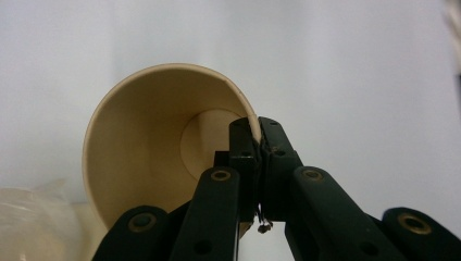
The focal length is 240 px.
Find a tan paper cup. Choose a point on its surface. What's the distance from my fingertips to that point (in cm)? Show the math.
Where the fingertips would meet: at (250, 146), depth ≈ 11.4 cm
Tan paper cup: at (158, 132), depth ≈ 15.4 cm
Ahead = object depth - fingertip depth = 15.4 - 11.4 = 4.0 cm
Right of the fingertips ≈ -5.7 cm
Down from the fingertips ≈ -0.7 cm
Distance = sqrt(ahead^2 + right^2 + down^2) = sqrt(4.0^2 + (-5.7)^2 + (-0.7)^2) = 7.0 cm
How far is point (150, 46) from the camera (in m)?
0.20
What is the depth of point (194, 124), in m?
0.18
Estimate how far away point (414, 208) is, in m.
0.17
